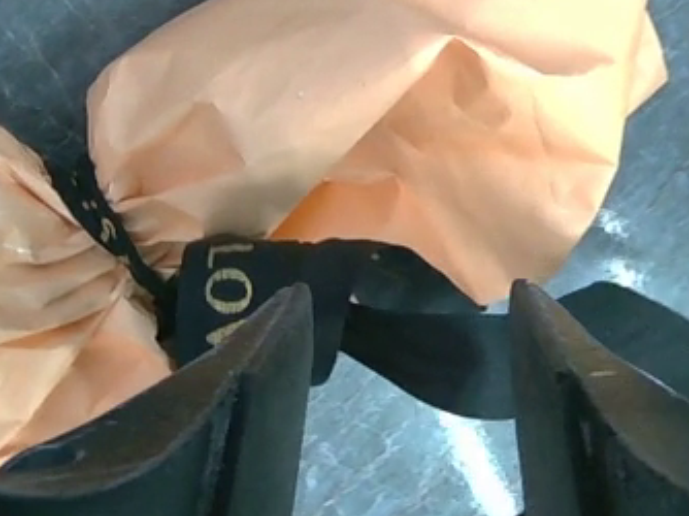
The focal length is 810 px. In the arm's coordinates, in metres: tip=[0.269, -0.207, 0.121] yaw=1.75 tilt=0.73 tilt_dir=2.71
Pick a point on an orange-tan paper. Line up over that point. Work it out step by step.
Orange-tan paper: pixel (518, 50)
Where the gripper would land: (319, 226)
Error right in the image ≈ 0.054 m
Error up in the image ≈ 0.038 m
Image right, in the arm's axes = (cos(yaw), sin(yaw)) = (cos(1.75), sin(1.75)) = (-0.178, 0.984)
Image up, in the arm's axes = (-sin(yaw), cos(yaw)) = (-0.984, -0.178)
Move = error right · image right + error up · image up = 0.054 · (-0.178, 0.984) + 0.038 · (-0.984, -0.178) = (-0.047, 0.046) m
Target = tip + move = (0.269, -0.207) + (-0.047, 0.046) = (0.222, -0.161) m
Length of the move = √((-0.047)² + 0.046²) = 0.066 m
Already lined up (within 0.02 m)? 0.066 ≥ 0.02, so no
